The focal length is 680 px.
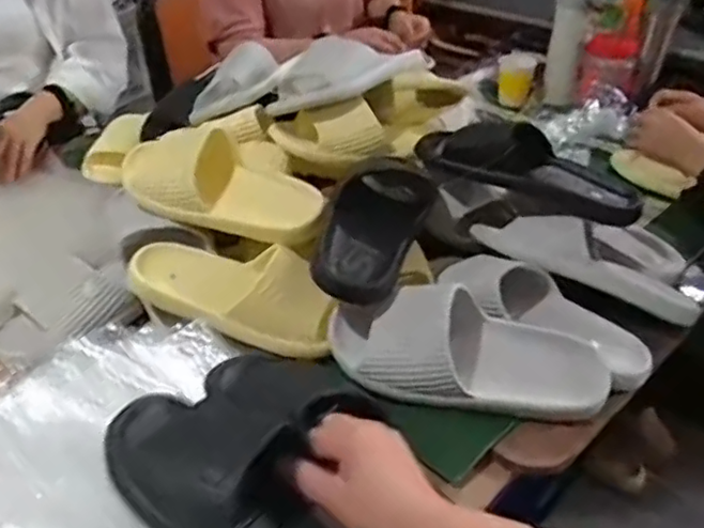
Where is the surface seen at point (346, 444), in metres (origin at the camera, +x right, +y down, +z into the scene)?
(-0.004, 0.132, 0.495)

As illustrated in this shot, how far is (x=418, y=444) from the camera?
67.4 cm

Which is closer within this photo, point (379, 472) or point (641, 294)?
point (379, 472)

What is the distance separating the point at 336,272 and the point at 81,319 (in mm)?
286

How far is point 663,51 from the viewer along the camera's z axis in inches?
57.21

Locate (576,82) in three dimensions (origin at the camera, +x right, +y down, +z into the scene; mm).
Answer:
(471, -381, 1421)

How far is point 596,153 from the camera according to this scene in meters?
1.289

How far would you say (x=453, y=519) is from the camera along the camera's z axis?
46.3cm

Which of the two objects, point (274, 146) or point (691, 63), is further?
point (691, 63)

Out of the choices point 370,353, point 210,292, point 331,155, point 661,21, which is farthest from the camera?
point 661,21

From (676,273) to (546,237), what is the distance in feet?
0.684

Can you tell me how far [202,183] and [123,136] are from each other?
369mm

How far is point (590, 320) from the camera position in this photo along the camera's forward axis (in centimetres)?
75.1

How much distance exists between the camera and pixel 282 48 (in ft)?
5.271

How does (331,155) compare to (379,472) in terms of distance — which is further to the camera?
(331,155)

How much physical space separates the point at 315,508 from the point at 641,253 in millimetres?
586

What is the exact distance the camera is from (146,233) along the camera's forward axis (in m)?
0.777

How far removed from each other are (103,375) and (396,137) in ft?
1.782

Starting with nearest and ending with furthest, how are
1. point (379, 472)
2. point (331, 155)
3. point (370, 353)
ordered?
point (379, 472) → point (370, 353) → point (331, 155)

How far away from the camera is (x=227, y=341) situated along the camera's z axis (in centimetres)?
69.1

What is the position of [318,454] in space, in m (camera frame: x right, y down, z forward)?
(-0.025, 0.141, 0.500)

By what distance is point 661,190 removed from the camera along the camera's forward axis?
3.593 ft

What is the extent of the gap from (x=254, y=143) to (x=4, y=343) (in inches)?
14.73
